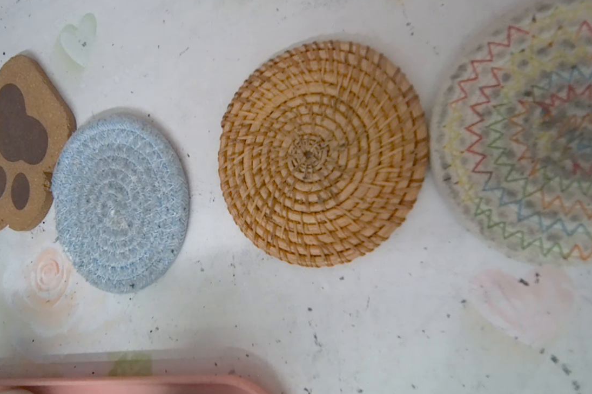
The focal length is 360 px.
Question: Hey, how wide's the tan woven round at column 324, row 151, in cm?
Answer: 10.6 centimetres wide.

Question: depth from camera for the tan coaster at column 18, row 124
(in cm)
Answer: Maybe 26.7 centimetres.

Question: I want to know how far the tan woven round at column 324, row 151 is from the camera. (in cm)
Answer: That's 18.4 centimetres.

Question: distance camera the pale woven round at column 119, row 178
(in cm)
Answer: That's 23.1 centimetres.

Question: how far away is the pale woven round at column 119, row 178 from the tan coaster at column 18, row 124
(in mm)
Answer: 102 millimetres

